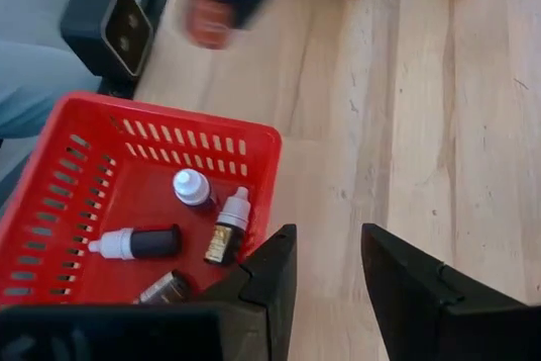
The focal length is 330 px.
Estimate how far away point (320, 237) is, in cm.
20.7
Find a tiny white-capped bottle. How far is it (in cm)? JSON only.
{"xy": [192, 188], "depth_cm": 16.9}
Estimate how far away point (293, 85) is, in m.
0.24
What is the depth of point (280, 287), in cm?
6.9
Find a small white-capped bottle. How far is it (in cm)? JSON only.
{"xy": [230, 228], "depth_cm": 18.5}
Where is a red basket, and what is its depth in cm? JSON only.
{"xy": [116, 145], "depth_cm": 19.3}
